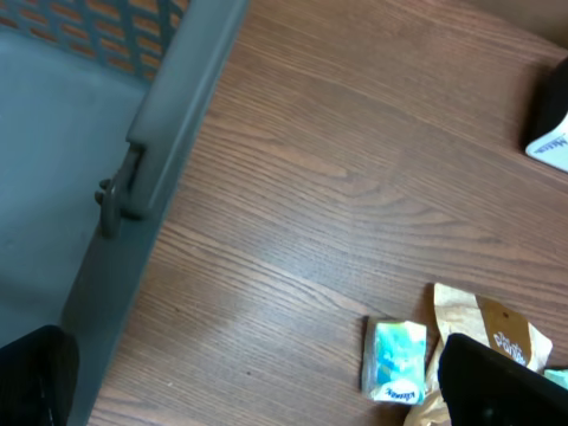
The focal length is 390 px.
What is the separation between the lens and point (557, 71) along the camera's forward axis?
453mm

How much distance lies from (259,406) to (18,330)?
0.738 feet

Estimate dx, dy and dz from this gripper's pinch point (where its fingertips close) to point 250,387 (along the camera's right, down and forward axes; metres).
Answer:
(-0.024, 0.132, 0.268)

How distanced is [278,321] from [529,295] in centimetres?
27.6

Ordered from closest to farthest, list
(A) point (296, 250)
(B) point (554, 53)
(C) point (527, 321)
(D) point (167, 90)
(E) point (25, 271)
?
(D) point (167, 90) < (E) point (25, 271) < (A) point (296, 250) < (C) point (527, 321) < (B) point (554, 53)

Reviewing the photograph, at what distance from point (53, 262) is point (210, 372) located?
0.173 m

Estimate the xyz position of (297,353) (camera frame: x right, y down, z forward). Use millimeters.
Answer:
(13, 137, 376)

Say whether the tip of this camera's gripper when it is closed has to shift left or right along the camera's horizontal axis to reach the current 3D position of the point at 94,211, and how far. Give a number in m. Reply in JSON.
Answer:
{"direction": "left", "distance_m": 0.161}

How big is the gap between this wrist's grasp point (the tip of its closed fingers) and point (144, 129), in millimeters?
65

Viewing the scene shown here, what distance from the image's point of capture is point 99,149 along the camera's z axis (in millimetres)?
339

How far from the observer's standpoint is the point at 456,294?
0.400 m

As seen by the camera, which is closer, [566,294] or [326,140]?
[326,140]

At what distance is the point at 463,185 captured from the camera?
0.436m

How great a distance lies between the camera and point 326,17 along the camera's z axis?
434 mm

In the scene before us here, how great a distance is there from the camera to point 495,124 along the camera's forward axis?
0.454 m

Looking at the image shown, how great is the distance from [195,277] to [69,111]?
0.194m

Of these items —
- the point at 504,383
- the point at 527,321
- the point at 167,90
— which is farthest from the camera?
the point at 527,321

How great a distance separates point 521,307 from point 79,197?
461mm

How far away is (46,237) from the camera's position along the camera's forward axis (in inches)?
12.58

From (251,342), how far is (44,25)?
0.336 m

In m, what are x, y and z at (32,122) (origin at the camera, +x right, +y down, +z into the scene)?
(-0.228, -0.082, 0.329)

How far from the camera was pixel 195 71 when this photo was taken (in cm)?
10.7

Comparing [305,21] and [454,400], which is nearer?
[454,400]

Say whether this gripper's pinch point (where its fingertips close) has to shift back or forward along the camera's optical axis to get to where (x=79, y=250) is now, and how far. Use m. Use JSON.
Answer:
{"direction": "forward", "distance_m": 0.228}

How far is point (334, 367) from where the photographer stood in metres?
0.381

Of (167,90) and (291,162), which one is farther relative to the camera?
(291,162)

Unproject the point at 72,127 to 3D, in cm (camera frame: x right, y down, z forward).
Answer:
(-19.3, -7.9, 33.6)
